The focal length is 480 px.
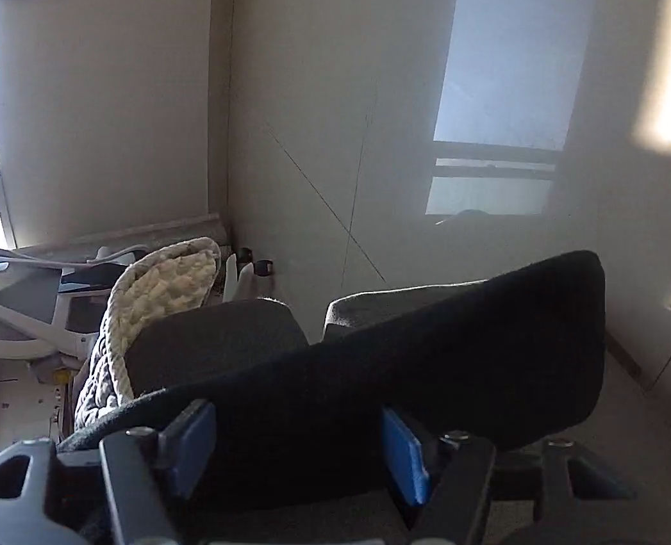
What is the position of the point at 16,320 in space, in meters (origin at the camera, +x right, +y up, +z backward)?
(-0.920, -0.131, -1.150)

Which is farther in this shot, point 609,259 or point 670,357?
point 609,259

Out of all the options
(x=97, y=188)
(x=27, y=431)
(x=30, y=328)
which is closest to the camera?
(x=30, y=328)

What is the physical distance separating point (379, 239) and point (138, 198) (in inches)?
63.64

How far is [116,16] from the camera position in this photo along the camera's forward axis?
5.222ft

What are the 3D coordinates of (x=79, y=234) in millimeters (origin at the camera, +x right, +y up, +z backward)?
(-1212, 196, -2034)

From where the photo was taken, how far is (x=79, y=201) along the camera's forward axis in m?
1.962

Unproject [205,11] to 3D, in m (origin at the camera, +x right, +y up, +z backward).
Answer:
(-0.515, 1.098, -1.715)

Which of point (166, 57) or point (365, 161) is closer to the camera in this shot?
point (365, 161)

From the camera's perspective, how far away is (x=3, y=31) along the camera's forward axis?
4.666 ft

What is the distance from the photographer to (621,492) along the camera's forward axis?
67 mm

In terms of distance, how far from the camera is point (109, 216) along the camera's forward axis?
2.062 metres

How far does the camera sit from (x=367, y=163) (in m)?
0.834

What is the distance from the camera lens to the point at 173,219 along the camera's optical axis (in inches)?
85.47

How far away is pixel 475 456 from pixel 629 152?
1.255ft

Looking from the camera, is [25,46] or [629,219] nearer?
[629,219]

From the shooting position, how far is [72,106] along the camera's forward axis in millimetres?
1727

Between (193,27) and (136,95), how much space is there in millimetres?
381

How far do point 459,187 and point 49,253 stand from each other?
1.625 metres

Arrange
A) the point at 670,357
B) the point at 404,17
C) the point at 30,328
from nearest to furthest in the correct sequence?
the point at 670,357 → the point at 404,17 → the point at 30,328

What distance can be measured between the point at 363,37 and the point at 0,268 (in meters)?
1.238

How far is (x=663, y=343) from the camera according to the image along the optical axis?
33.6 cm

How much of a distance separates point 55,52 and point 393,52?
5.325 feet
